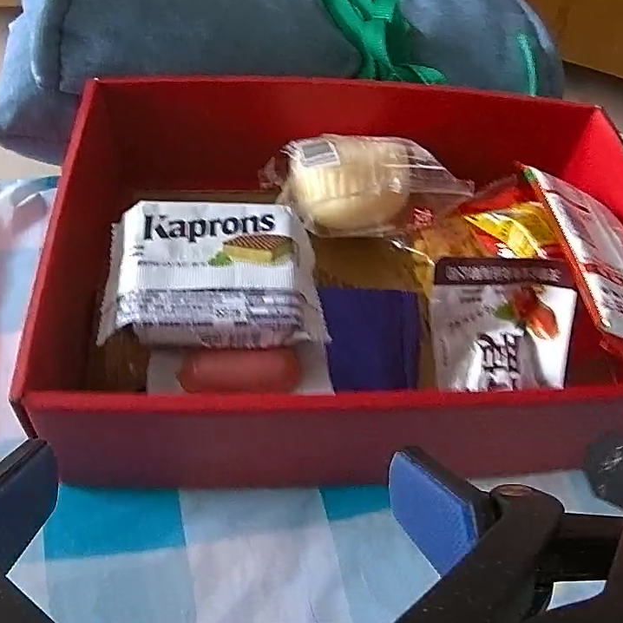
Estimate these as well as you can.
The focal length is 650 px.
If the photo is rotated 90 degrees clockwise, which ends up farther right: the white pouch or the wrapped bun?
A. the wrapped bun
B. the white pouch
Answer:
A
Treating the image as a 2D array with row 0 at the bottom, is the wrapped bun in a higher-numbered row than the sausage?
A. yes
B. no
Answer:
A
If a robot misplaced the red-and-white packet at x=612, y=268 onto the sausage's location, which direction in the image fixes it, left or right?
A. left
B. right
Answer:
B
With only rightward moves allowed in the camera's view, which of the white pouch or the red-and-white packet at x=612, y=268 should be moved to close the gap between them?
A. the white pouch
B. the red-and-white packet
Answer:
A
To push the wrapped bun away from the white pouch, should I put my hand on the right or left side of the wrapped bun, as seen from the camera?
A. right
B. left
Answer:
A
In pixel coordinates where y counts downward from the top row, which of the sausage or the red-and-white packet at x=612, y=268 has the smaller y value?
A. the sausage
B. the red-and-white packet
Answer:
B
